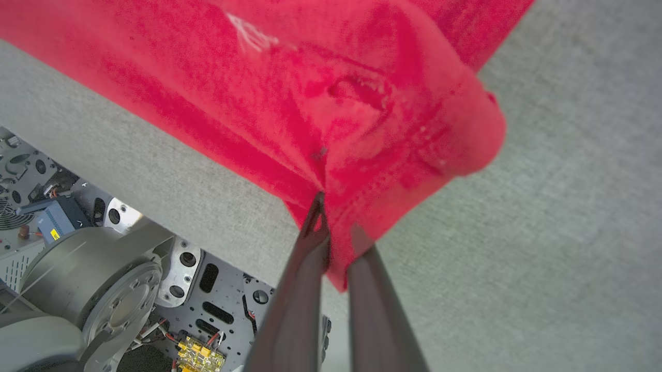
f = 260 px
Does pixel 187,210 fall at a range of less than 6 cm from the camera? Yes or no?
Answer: no
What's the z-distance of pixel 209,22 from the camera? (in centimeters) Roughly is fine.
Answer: 9
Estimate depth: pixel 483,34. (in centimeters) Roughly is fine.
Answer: 8
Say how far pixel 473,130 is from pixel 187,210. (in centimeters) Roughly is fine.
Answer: 14
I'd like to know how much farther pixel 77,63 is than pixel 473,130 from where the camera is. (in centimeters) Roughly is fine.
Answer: 3
